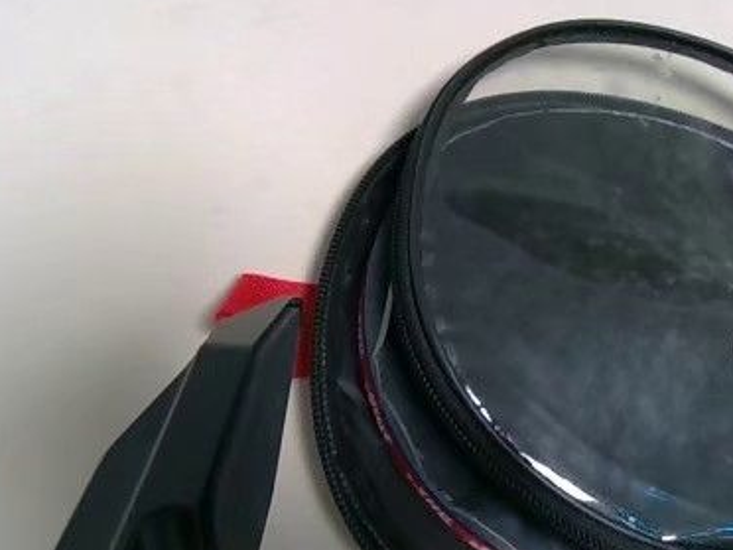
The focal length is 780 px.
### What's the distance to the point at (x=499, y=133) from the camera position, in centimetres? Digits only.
23.8

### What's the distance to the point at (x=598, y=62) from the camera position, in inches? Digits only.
11.0

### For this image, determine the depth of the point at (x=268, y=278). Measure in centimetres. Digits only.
21.6

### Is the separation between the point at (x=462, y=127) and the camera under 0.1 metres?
No

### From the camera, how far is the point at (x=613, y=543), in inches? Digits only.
7.3

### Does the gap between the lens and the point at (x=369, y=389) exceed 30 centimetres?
No

